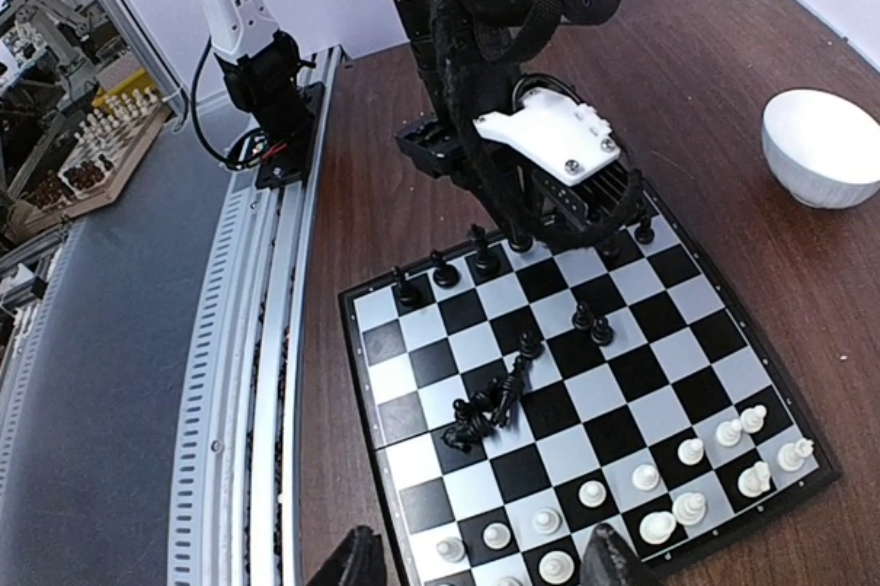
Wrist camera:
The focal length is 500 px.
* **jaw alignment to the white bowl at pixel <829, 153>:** 32.0 cm right; 5.3 cm up.
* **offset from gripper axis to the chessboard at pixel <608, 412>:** 8.3 cm right; 10.6 cm down.
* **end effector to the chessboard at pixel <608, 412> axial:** 17.8 cm.
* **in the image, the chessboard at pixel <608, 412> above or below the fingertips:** Above.
